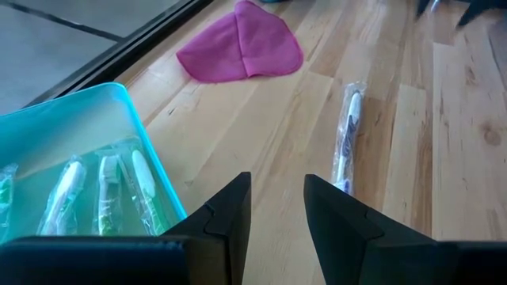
What sign is the blue bin at (x=76, y=123)'s horizontal offset from centre if rightward counts as positive, negative or positive? Negative.
For the quickest grab of the blue bin at (x=76, y=123), should the gripper parked at the right or left edge of the picture be used? Left.
